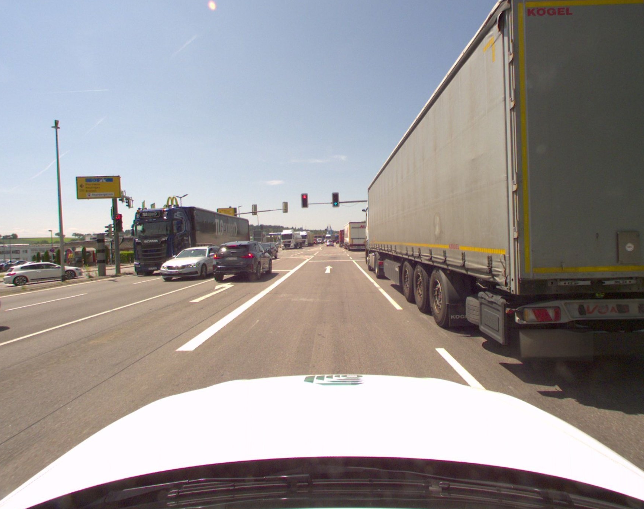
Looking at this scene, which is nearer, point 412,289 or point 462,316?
point 462,316

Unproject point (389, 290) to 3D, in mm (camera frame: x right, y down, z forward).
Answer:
(2100, 1082, 11054)

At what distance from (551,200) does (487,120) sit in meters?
1.41

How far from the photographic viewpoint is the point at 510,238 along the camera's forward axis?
11.3 feet

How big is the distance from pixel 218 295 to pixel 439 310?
6.78 m

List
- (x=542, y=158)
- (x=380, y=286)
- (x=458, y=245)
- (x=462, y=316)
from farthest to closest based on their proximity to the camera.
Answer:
(x=380, y=286) → (x=462, y=316) → (x=458, y=245) → (x=542, y=158)

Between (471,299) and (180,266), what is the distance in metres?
14.3

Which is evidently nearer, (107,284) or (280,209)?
(107,284)

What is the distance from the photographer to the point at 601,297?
5.31 meters

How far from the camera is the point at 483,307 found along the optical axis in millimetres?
4575

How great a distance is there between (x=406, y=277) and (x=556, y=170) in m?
6.03

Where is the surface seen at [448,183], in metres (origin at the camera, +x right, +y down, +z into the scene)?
(1.89, -1.04, 5.25)

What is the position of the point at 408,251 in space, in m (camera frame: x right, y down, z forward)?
(1.98, -0.07, 8.08)

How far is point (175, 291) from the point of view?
12.1 metres

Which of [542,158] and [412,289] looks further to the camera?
[412,289]

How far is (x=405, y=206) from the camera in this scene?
8.35 meters

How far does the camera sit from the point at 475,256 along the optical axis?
431 centimetres

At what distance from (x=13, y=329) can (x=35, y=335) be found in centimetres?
129

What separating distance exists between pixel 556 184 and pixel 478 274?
1.59m

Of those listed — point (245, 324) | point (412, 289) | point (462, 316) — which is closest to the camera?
point (462, 316)

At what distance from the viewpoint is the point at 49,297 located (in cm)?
1246

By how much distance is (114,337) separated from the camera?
6020 mm

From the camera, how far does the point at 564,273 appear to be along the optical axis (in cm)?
300
